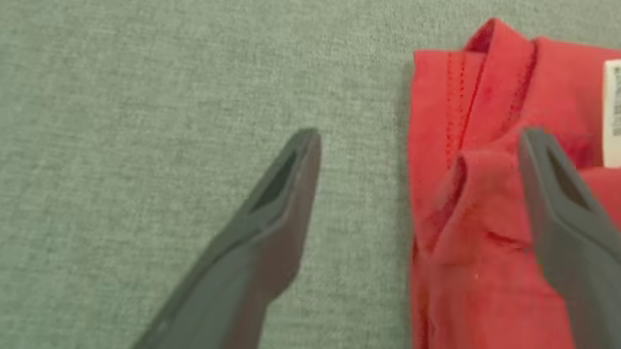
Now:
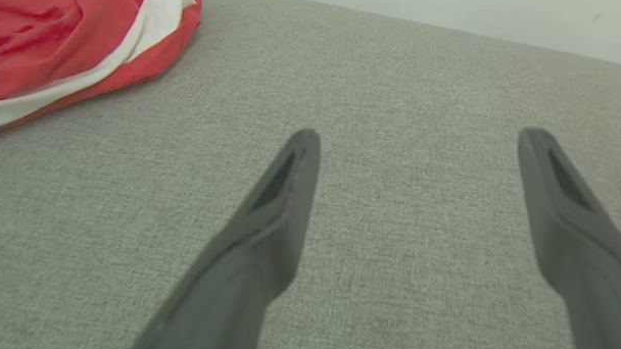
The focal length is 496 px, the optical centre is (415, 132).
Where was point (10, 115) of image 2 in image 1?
out of view
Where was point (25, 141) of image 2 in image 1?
out of view
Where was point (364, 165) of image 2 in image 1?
[265, 63]
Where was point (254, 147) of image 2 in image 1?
[70, 34]
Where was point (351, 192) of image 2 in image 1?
[241, 114]
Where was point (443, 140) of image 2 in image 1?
[399, 12]
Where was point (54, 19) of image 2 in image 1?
out of view
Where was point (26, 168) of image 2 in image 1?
out of view
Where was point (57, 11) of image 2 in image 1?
out of view
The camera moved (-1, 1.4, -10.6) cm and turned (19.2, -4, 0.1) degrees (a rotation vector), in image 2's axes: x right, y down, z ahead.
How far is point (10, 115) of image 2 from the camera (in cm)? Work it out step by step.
In image 1: out of view, so can't triangulate
Depth ≈ 23.6 cm
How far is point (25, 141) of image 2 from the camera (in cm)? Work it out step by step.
In image 1: out of view, so can't triangulate
Depth ≈ 24.2 cm
